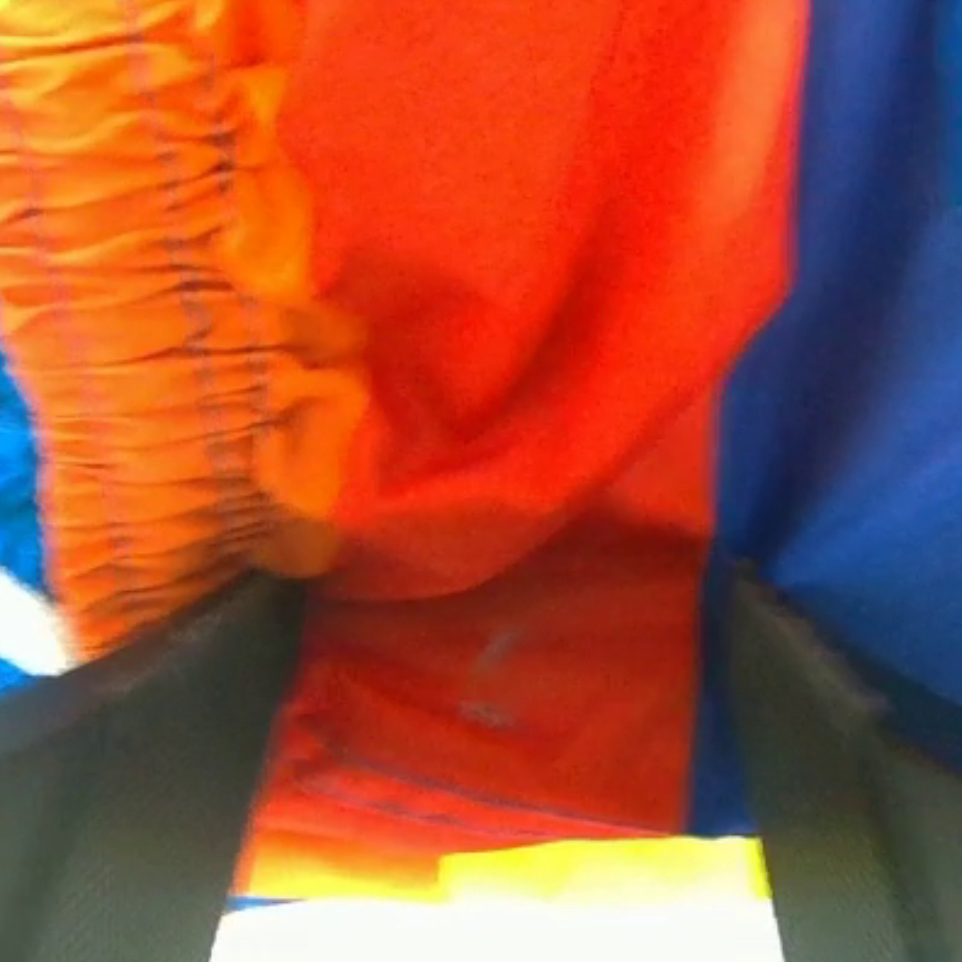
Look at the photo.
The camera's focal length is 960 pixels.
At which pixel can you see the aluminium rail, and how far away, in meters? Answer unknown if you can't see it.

unknown

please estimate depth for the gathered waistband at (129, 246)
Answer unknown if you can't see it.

0.111 m

